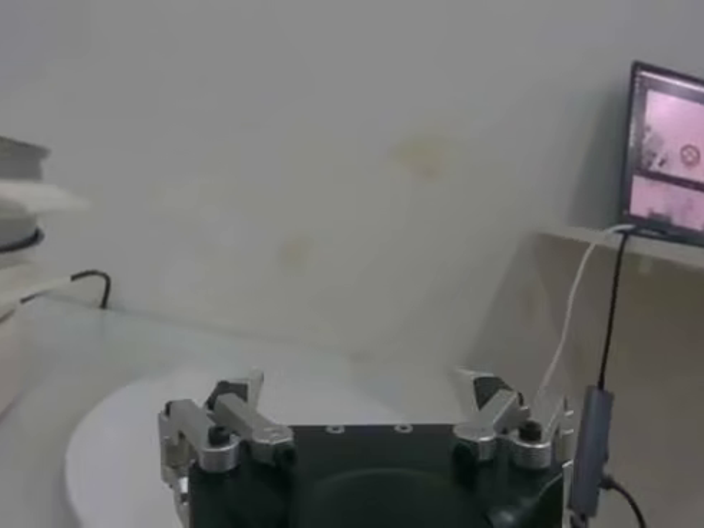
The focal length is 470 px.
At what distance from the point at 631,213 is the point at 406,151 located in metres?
0.32

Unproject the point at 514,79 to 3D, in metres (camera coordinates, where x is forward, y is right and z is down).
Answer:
(0.700, 0.236, -0.268)

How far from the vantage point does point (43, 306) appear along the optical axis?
63.0cm

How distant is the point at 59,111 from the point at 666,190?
859 mm

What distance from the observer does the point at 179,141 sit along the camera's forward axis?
66.4cm

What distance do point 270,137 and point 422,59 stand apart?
0.24 metres

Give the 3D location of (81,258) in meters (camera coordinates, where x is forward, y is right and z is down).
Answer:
(0.659, -0.388, -0.007)

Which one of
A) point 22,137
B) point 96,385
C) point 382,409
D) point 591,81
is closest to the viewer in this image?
point 96,385

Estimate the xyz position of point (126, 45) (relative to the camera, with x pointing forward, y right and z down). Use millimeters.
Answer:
(640, -310, -300)

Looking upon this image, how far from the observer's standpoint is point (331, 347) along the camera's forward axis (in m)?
0.72

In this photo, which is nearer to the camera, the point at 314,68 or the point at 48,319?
the point at 48,319

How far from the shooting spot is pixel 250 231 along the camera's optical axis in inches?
26.97

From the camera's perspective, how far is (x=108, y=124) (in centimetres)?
65.1

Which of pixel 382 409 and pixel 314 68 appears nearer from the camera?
pixel 382 409

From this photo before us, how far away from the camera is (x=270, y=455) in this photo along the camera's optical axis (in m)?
0.14

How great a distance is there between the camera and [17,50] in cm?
62.3

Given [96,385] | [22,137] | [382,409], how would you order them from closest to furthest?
1. [96,385]
2. [382,409]
3. [22,137]

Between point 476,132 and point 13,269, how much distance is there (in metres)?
0.60

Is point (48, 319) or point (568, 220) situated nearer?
point (48, 319)

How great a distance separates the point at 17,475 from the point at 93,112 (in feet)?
1.65

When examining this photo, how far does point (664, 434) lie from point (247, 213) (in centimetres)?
72.6

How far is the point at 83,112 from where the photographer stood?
0.65 meters

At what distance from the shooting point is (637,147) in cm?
67.9
